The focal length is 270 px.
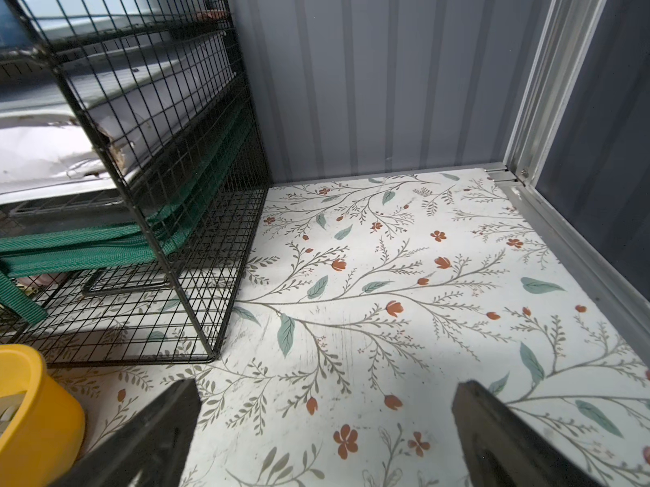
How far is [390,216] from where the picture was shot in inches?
13.66

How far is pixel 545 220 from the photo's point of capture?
1.067ft

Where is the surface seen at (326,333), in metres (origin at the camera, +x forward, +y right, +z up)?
(0.239, 0.001, -0.073)

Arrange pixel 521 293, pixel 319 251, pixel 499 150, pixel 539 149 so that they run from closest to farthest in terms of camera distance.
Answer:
pixel 521 293
pixel 319 251
pixel 539 149
pixel 499 150

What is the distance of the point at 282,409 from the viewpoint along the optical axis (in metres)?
0.201

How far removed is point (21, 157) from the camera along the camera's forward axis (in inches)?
5.63

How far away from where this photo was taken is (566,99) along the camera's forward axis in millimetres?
341

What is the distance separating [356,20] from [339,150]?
0.534 ft

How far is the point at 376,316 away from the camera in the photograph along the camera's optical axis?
24.5 cm

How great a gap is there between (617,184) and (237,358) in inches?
16.62

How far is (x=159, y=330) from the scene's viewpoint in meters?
0.262

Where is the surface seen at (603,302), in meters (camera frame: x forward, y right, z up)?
(0.245, 0.254, -0.050)

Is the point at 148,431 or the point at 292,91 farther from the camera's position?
the point at 292,91

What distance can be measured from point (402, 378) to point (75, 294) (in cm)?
35.3

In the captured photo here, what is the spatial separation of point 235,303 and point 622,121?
0.438 m

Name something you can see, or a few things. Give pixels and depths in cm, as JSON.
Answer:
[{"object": "box", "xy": [47, 404], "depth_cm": 17.3}]

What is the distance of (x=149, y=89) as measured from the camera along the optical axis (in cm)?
16.8

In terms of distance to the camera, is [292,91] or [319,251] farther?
[292,91]
